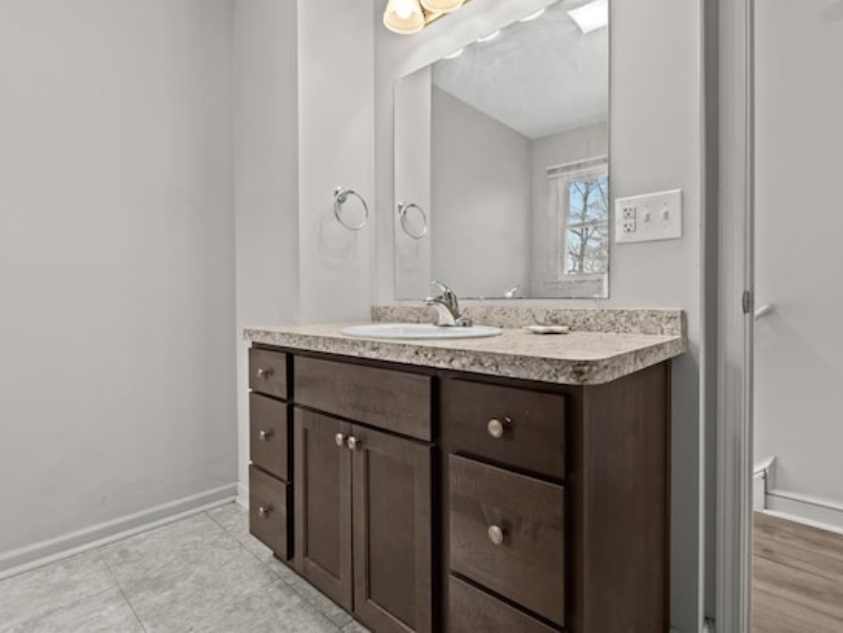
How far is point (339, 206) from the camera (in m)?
2.00
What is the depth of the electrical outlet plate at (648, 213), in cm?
128.5
